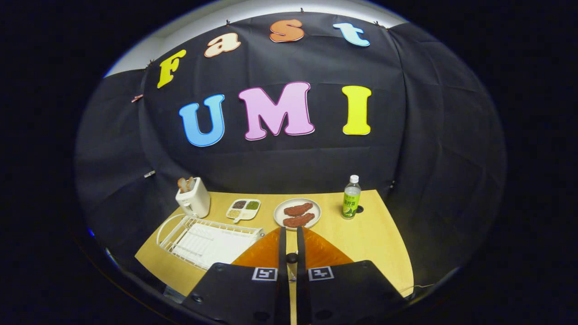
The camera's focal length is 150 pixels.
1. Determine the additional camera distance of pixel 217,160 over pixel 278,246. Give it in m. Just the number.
0.701
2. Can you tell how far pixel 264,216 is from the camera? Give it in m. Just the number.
0.606
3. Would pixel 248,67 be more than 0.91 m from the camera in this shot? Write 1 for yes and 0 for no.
0
